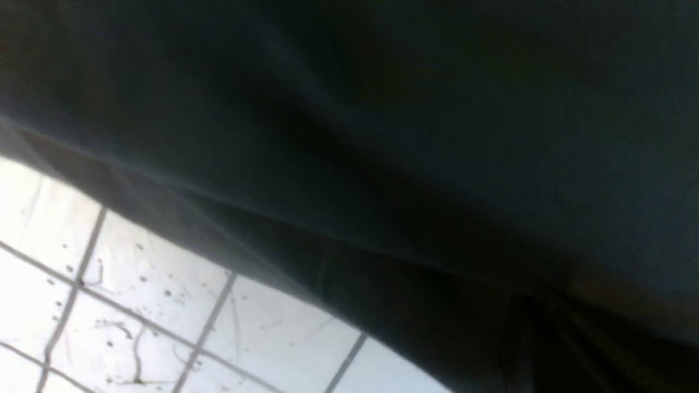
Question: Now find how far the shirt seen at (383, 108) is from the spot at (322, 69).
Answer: 0.8 inches

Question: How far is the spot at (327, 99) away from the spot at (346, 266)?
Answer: 2.0 inches

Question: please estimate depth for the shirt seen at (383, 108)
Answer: 5.5 inches

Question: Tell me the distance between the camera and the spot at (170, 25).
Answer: 5.6 inches

